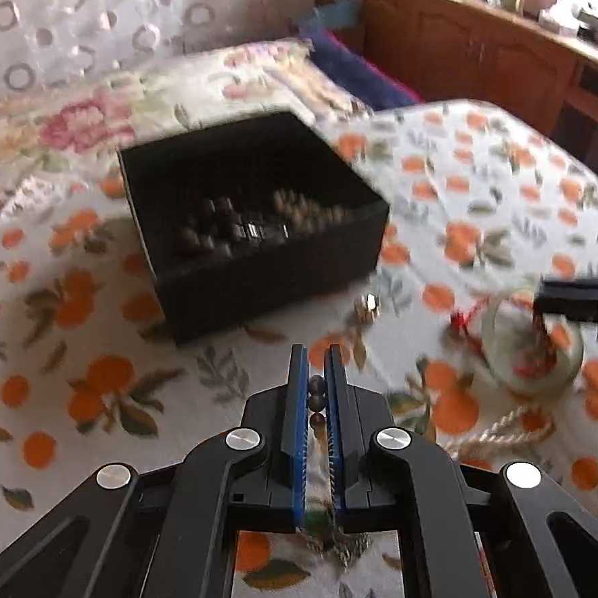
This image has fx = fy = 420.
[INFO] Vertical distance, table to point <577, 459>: 0.0cm.
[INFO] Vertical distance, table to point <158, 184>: 2.7cm.
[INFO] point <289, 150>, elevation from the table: 2.9cm.
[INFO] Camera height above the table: 19.0cm.
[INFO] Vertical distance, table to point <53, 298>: 0.0cm.
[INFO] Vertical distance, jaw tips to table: 7.3cm.
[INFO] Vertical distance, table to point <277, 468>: 10.7cm.
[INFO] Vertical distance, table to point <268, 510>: 11.0cm.
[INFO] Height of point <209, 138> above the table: 4.8cm.
